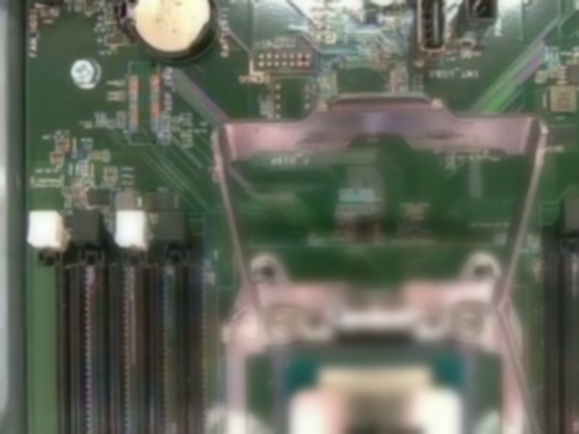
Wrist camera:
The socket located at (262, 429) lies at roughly 17.5 cm from the camera.
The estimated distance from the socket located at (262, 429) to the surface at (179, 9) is 11.0 cm.
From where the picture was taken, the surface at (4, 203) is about 17.5 cm away.
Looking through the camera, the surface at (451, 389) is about 16.6 cm away.
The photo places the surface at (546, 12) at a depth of 16.8 cm.
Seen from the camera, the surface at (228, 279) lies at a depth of 17.6 cm.
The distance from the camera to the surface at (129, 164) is 17.9 cm.
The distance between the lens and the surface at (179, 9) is 17.1 cm.
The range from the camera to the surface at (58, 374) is 17.7 cm.
